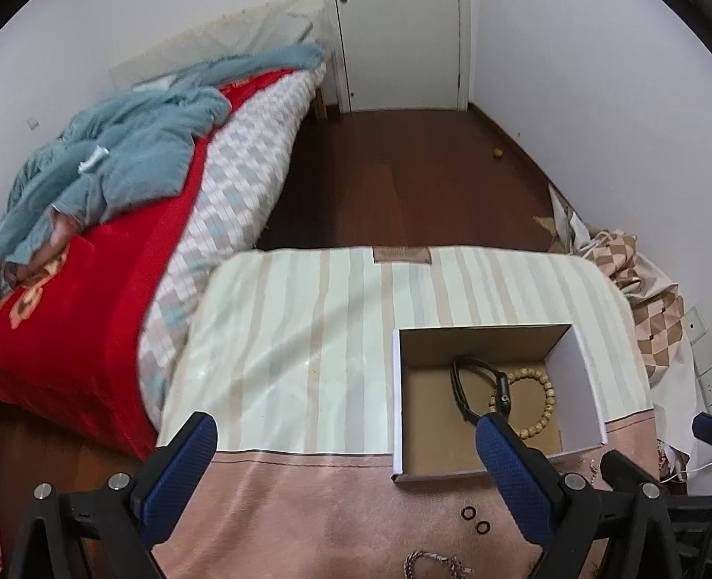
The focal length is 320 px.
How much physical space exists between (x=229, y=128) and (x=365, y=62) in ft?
5.200

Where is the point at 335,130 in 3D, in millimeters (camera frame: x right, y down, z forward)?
(-121, -1011, 1820)

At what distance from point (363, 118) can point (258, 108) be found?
1316 millimetres

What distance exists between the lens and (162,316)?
0.344 metres

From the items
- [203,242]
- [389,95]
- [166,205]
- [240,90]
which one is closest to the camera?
[203,242]

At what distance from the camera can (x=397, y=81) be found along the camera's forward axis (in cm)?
188.0

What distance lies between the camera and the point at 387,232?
1.140m

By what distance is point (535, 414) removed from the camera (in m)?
0.264

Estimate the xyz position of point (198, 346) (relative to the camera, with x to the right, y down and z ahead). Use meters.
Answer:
(-0.189, 0.066, 0.343)

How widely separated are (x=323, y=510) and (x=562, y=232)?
36.35 inches

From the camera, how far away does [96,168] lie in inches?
19.97

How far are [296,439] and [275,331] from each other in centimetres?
12.6

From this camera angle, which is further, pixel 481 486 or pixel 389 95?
pixel 389 95

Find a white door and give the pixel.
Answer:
(399, 39)

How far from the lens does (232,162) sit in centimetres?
60.6

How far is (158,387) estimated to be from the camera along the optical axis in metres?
0.309

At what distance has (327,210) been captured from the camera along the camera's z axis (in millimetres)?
1251

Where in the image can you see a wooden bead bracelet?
[536, 400]

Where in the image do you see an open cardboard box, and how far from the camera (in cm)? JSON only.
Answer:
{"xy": [587, 385], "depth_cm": 21.4}

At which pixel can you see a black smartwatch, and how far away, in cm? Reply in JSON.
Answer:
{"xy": [471, 390], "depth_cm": 29.1}

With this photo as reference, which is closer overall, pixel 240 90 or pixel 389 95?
pixel 240 90
